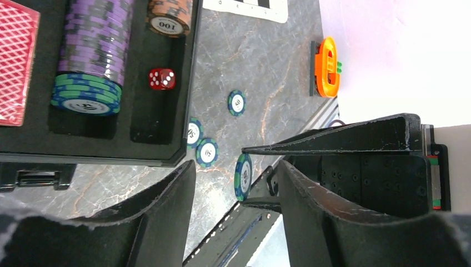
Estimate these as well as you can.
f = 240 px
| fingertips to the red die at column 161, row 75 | 11.4 cm |
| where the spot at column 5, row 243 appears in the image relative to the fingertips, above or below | below |
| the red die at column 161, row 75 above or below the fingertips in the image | above |
